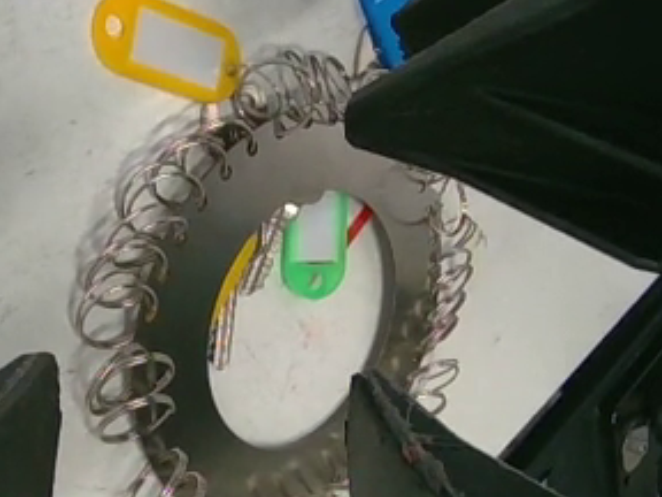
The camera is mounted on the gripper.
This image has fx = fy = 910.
Can you tell if pixel [387, 392] is closer to the camera than pixel [373, 120]? Return a boolean.
Answer: true
For pixel [260, 463] and pixel [539, 212], whose distance to the camera is larger?
Answer: pixel [260, 463]
Say the depth of pixel [345, 187]. (Unit: inches) Round it. Digits only.
Answer: 12
